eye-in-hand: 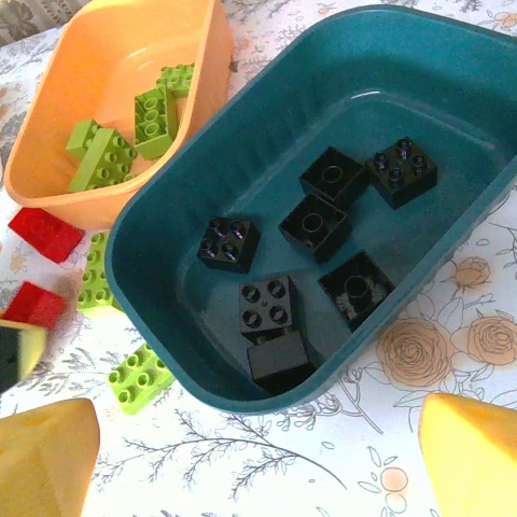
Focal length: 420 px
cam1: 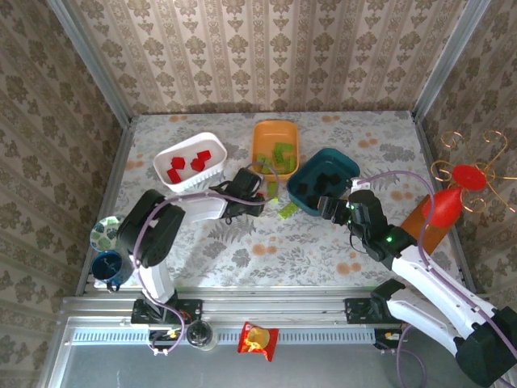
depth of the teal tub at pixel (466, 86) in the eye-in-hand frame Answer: Along the camera's viewing axis, the teal tub at pixel (466, 86) in the eye-in-hand frame is 10.0 inches out.
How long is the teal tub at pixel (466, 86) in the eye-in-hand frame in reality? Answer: The true length of the teal tub at pixel (466, 86) in the eye-in-hand frame, not its pixel size, is 9.7 inches.
